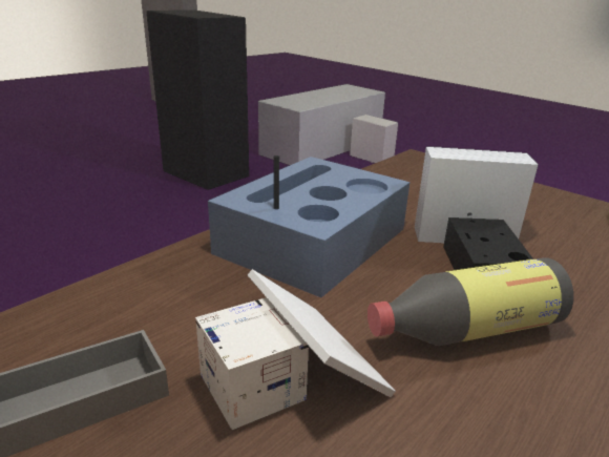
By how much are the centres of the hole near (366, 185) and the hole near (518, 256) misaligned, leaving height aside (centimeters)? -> 20.1 cm
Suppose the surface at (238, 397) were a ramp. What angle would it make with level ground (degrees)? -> 90°
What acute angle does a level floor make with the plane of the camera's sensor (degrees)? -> 64°
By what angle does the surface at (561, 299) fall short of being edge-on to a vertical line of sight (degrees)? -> 20°
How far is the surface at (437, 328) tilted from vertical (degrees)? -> 2°
